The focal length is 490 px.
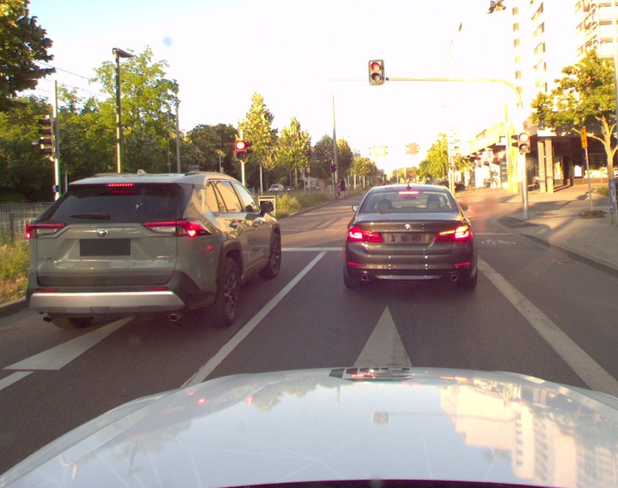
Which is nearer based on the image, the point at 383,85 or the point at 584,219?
the point at 584,219

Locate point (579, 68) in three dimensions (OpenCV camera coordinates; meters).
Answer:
(18.11, -11.51, 29.99)

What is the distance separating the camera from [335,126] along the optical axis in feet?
150

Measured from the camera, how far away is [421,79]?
17223 mm

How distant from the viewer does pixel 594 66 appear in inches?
1143

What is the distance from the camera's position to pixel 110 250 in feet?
15.1

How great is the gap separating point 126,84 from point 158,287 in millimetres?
69648

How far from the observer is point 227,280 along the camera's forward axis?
5.46 metres

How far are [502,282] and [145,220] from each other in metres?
4.90

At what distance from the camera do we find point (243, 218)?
622 cm

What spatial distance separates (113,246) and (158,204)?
1.75 ft

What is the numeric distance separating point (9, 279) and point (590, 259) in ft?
30.6

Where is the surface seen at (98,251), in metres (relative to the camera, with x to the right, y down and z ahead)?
(-1.89, 0.04, 4.84)

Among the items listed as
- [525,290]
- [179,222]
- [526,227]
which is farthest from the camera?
[526,227]

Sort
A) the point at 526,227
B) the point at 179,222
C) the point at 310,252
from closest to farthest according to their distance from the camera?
the point at 179,222 → the point at 310,252 → the point at 526,227

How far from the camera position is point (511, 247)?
1064 cm

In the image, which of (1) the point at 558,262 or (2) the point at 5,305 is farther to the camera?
(1) the point at 558,262

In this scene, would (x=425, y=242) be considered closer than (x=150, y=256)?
No

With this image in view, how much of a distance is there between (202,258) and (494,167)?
201ft

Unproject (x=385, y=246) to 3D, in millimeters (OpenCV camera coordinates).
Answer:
(994, 12, 6178)

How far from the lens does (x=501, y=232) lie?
13.8 m

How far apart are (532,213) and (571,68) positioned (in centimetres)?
1725

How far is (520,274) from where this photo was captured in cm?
762
